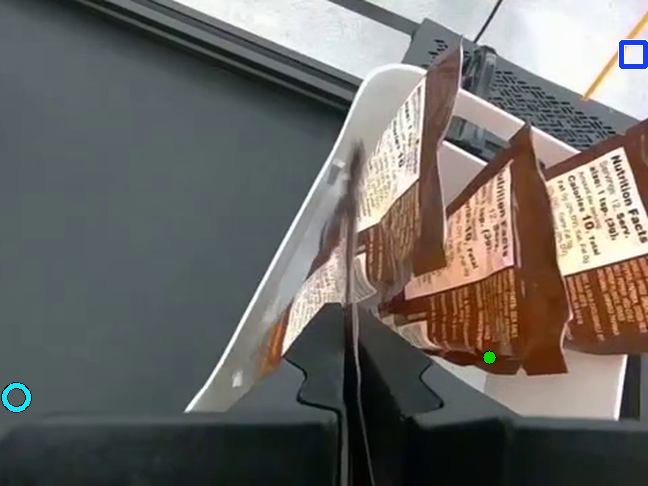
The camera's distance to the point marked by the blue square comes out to 1.79 m.
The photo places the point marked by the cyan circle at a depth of 0.19 m.
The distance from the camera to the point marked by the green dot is 0.15 m.
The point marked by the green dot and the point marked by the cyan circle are 0.20 m apart.
